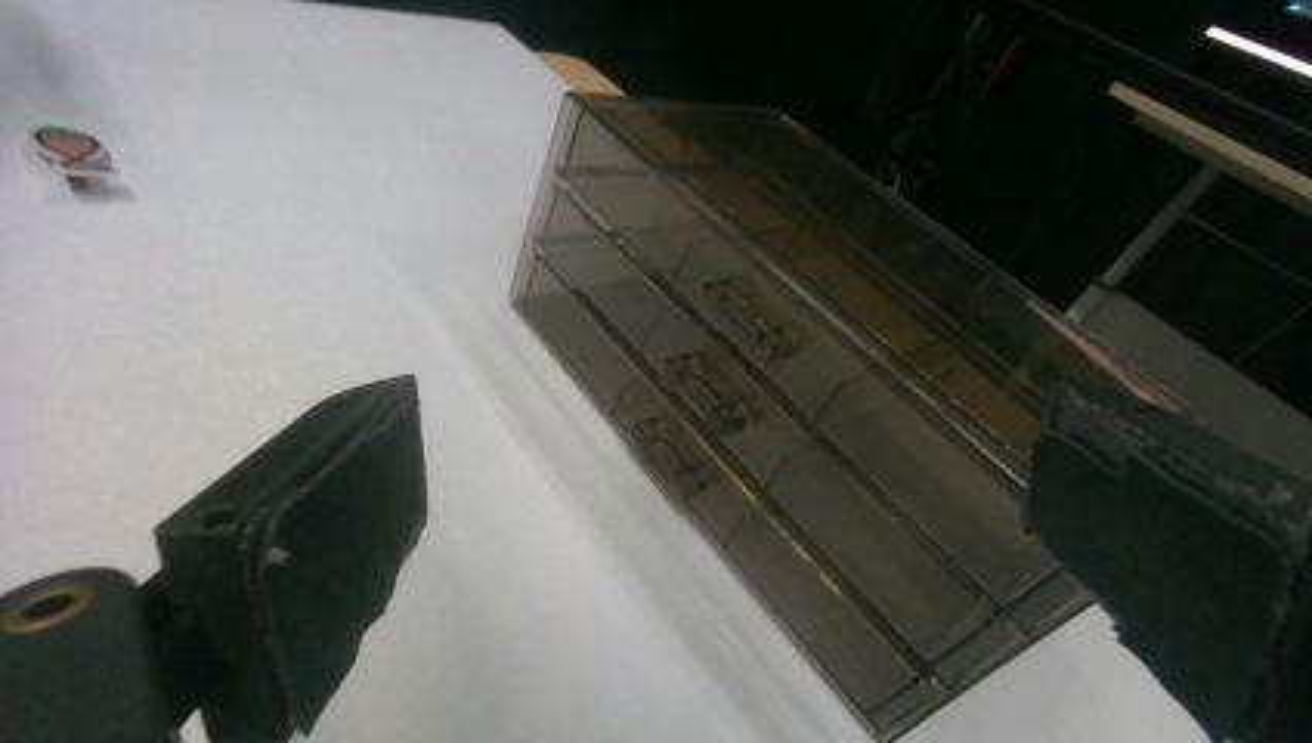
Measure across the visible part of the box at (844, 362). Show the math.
Actual size ≈ 22.9 cm
Edge pixels: (615, 97), (1067, 619)
Apparent size = √((1067 - 615)² + (619 - 97)²) = 690 px
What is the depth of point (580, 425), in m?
0.273
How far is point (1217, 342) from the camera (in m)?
1.405
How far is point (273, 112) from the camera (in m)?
0.367
